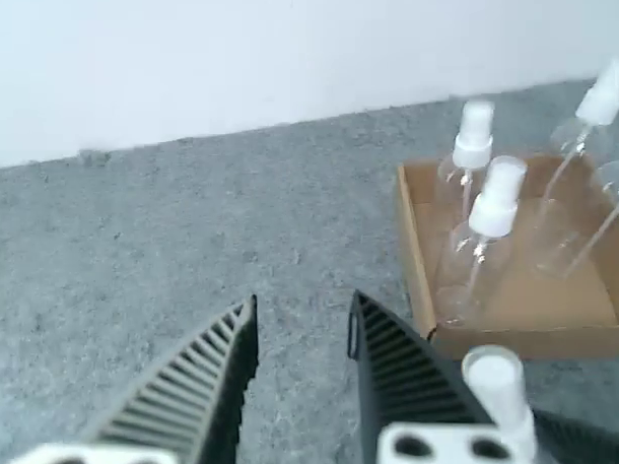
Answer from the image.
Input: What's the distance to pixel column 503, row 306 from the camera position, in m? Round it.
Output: Approximately 0.35 metres.
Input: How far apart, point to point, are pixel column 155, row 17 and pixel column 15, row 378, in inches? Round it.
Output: approx 13 inches
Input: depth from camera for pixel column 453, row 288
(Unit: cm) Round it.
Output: It's about 33 centimetres away.
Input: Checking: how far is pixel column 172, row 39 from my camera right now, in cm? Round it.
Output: That's 44 centimetres.
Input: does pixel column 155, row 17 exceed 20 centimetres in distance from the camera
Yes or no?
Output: yes
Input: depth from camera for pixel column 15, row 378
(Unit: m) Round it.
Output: Around 0.34 metres.
